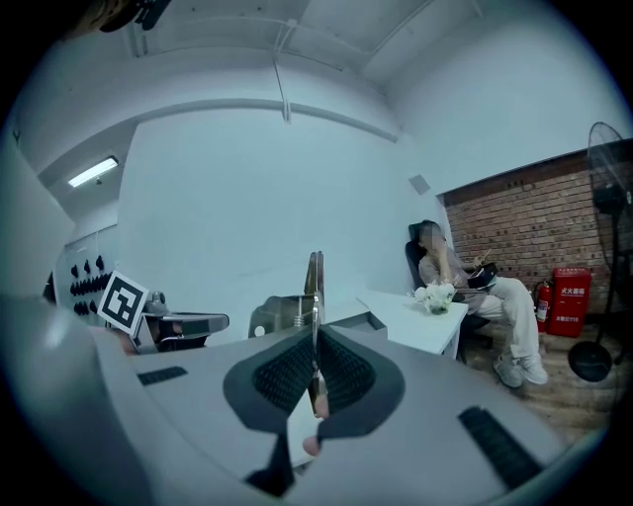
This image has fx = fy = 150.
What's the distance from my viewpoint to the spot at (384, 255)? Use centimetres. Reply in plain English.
The range from the camera to the spot at (384, 255) is 108.0 cm.
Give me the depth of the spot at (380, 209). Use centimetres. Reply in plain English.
The depth of the spot at (380, 209) is 111.4 cm.
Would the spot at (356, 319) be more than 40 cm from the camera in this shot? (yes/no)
yes
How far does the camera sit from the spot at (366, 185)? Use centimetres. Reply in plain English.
Measured from the camera, the spot at (366, 185) is 107.8 cm away.
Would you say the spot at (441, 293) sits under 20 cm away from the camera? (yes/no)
no
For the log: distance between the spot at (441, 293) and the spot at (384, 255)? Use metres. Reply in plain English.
The direct distance between the spot at (441, 293) and the spot at (384, 255) works out to 0.643 m.
